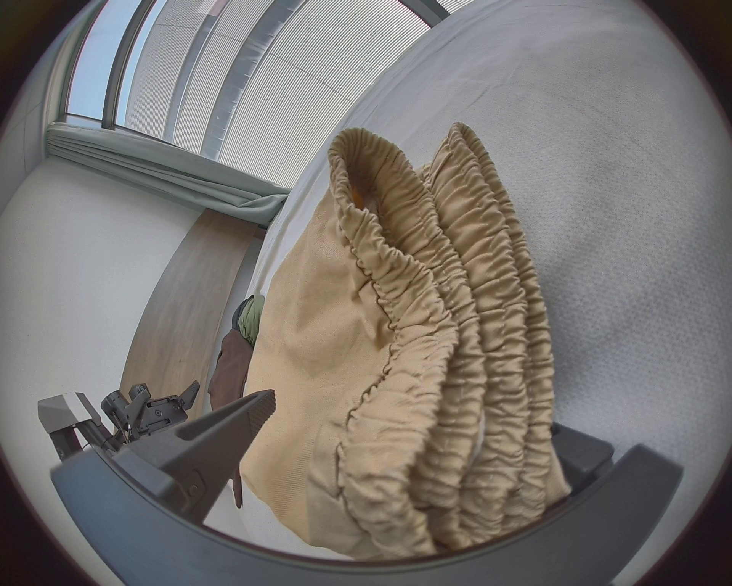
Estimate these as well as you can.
Question: Tell me whether the surface at <284, 363> is closer to the camera than the surface at <193, 229>.
Answer: yes

Question: the depth at the surface at <243, 354>, in millimeters?
Answer: 398 mm

Question: Estimate how far from the lens the surface at <277, 161> is. Give it in millimeters.
Answer: 976 mm

